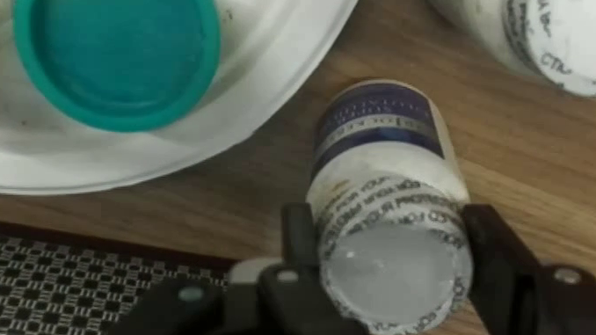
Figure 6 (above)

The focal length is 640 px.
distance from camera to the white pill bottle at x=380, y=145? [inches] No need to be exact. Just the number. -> 7
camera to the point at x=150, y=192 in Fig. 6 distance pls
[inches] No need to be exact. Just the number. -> 9
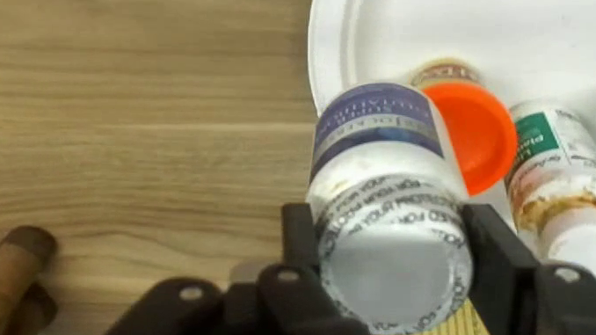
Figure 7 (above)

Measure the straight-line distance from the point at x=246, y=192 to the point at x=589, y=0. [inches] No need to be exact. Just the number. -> 8
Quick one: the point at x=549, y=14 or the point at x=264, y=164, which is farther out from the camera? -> point at x=264, y=164
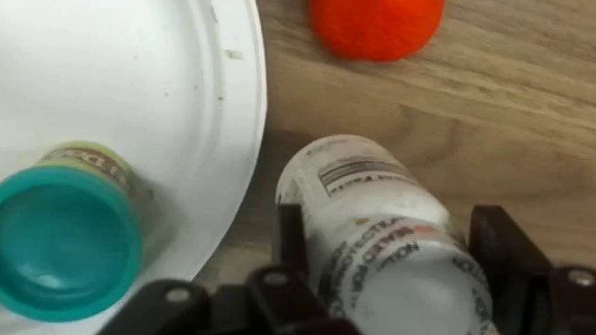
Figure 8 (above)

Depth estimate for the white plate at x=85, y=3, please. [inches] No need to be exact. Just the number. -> 9
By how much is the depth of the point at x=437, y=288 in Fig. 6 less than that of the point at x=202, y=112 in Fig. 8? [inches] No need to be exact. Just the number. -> 3
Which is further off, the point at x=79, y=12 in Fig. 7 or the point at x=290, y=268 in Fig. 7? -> point at x=79, y=12 in Fig. 7
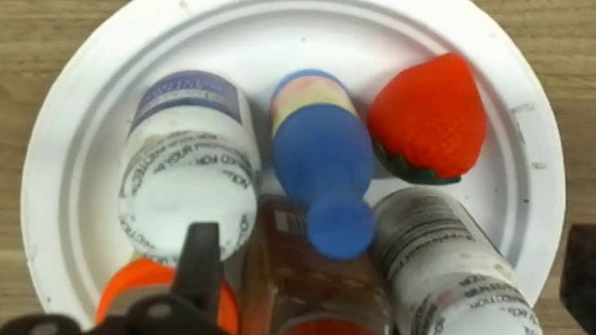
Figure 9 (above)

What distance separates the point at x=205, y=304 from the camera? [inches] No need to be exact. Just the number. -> 5
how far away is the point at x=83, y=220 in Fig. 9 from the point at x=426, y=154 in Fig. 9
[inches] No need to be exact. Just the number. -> 5
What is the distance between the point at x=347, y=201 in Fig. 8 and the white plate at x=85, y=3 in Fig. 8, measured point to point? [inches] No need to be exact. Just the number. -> 5
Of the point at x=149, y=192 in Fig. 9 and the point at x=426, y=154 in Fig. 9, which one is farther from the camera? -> point at x=426, y=154 in Fig. 9
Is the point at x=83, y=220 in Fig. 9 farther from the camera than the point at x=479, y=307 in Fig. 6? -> Yep
